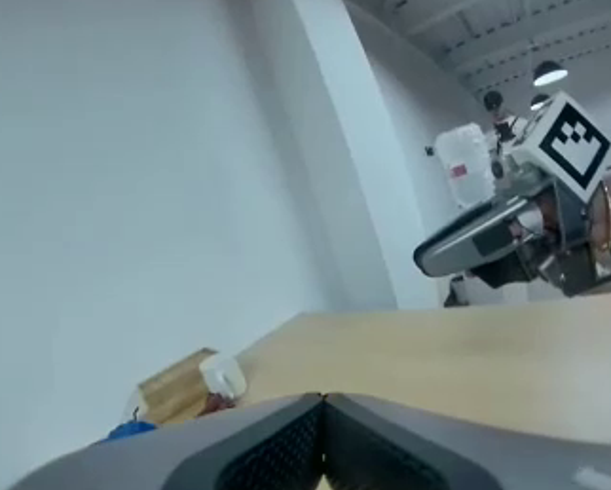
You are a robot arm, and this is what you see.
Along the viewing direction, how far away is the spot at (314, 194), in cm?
About 126.1 centimetres
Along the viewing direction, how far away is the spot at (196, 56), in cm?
About 90.2 centimetres
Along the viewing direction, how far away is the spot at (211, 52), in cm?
About 95.0 centimetres
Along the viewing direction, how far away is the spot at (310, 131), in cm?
About 117.5 centimetres
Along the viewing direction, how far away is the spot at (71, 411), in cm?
About 52.4 centimetres
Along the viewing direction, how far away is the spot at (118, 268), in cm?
About 67.3 centimetres
